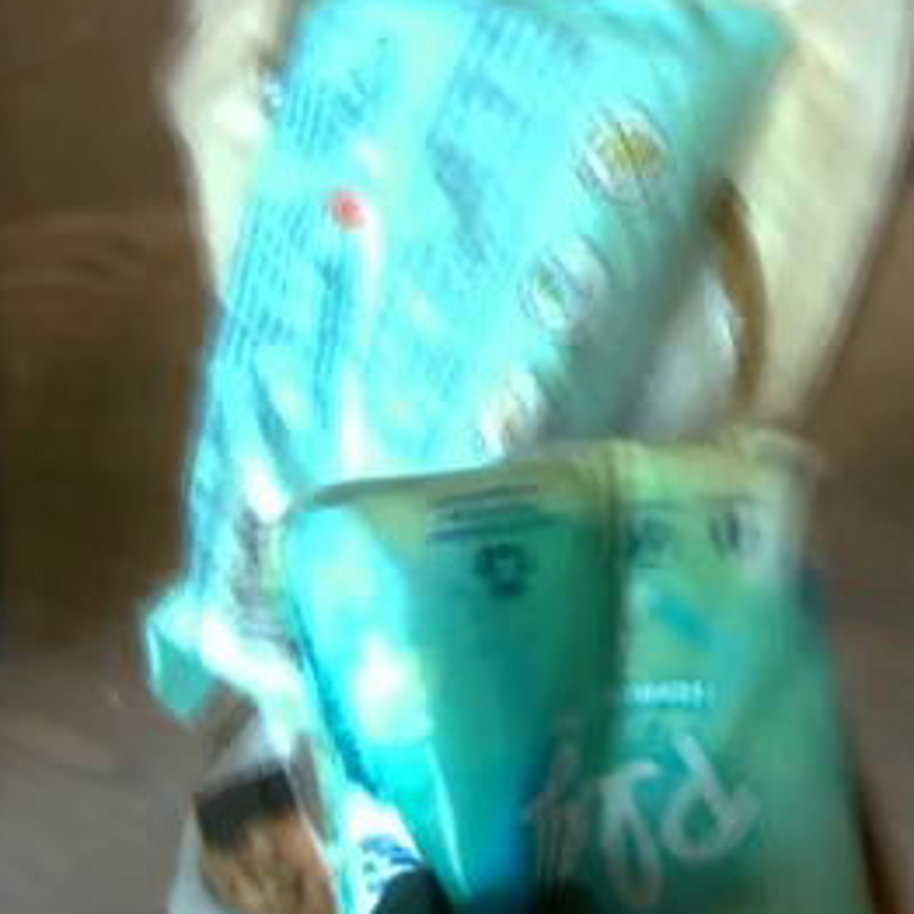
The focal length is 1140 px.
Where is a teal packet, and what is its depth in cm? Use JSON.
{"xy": [518, 109], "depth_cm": 15.3}
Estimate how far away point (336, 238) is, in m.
0.166
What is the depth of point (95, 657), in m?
0.346
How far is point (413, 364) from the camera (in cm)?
15.7
